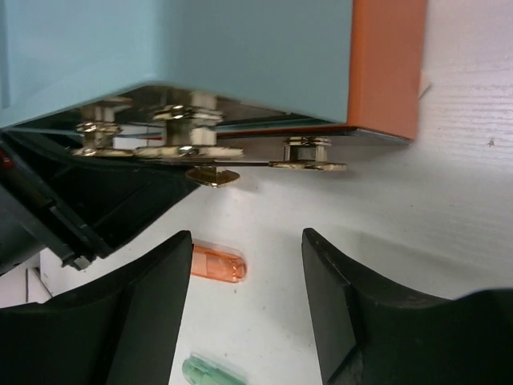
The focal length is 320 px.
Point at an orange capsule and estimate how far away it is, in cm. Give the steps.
Pixel: (218, 265)
Edge pixels: (215, 279), (221, 251)
Span in the image = sqrt((221 - 215)^2 + (279 - 251)^2) = 29 px
True span ≈ 2.4 cm
Depth = focal length * true span / span in the image = 320 * 2.4 / 29 = 26.5 cm
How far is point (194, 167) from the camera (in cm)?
22.0
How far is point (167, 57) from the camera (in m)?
0.055
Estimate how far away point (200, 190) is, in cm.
29.1
